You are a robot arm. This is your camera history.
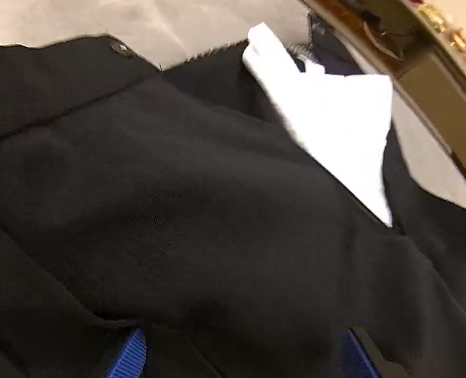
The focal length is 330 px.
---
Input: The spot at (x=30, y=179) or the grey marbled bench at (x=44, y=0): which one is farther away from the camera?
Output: The grey marbled bench at (x=44, y=0).
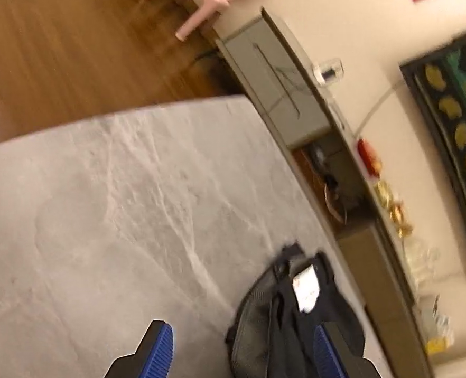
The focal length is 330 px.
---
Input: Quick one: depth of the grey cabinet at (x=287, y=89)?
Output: 151.1 cm.
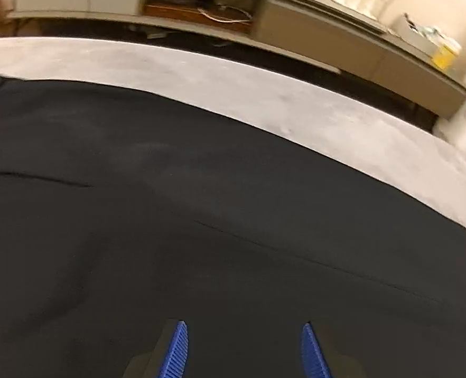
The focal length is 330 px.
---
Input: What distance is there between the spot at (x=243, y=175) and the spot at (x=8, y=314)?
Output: 22.6 cm.
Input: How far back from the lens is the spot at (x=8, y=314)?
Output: 16.7 cm.
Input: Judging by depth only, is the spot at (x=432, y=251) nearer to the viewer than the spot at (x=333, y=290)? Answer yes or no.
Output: No.
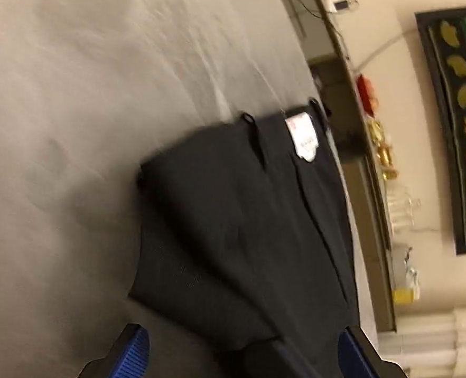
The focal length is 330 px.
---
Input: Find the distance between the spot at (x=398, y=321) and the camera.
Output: 199.0 cm.
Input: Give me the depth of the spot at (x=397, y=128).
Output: 170.2 cm.
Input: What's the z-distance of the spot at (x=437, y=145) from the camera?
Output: 164.0 cm.
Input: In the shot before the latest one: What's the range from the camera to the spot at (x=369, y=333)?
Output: 23.6 cm.
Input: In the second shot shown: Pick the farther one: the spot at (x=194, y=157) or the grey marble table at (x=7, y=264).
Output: The spot at (x=194, y=157).
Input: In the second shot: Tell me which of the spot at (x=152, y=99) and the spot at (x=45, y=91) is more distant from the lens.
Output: The spot at (x=152, y=99).
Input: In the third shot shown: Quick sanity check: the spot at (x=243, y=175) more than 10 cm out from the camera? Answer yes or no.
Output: Yes.
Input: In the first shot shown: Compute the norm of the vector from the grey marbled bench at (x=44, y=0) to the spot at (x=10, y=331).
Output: 27.4 cm.
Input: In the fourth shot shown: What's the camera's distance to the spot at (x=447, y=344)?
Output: 171.5 cm.
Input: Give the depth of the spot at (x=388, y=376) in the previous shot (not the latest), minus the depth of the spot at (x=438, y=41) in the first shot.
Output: -86.0 cm.
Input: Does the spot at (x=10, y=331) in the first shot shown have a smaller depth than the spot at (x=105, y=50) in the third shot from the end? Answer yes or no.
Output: Yes.
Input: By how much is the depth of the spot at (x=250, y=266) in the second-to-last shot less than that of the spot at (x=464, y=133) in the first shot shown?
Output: 96.4 cm.
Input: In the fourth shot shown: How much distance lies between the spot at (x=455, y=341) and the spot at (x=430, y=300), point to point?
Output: 42.9 cm.
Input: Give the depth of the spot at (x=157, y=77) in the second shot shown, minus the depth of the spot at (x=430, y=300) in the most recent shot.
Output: -72.5 cm.
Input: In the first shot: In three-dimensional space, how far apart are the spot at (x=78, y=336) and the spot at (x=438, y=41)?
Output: 149.5 cm.
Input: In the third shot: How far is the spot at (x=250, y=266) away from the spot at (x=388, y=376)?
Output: 14.8 cm.
